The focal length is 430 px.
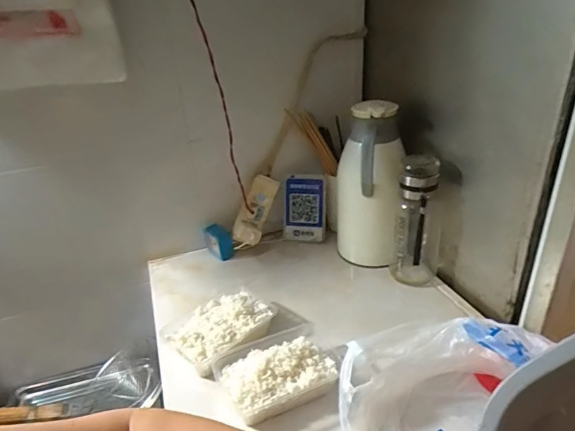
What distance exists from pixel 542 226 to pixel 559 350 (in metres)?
0.384

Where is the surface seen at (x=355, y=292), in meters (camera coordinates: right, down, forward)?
(0.124, 0.140, 0.777)

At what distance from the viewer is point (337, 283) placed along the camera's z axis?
0.813m

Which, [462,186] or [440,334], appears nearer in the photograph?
[440,334]

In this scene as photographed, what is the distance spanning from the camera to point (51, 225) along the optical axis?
2.617ft

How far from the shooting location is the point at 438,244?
787 mm

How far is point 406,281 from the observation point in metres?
0.790

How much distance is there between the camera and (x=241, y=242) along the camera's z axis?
855mm

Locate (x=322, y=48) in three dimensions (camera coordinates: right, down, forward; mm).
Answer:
(67, -321, 819)

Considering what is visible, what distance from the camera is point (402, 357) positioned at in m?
0.564

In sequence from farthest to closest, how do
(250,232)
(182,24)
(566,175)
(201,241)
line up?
1. (201,241)
2. (250,232)
3. (182,24)
4. (566,175)

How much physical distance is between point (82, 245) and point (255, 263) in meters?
0.344

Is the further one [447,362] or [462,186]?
[462,186]

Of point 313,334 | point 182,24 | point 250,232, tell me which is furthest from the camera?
point 250,232

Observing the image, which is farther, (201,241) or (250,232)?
(201,241)

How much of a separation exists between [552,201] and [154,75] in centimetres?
62.9

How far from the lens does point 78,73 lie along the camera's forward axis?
65.8cm

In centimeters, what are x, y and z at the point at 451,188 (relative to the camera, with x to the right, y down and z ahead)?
(28.4, -4.7, 73.8)

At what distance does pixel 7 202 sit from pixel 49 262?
0.144 m

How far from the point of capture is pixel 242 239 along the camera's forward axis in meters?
0.844

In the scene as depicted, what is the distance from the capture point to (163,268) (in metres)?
0.884

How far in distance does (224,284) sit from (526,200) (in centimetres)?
52.1

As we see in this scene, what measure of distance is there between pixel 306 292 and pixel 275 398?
0.272 metres
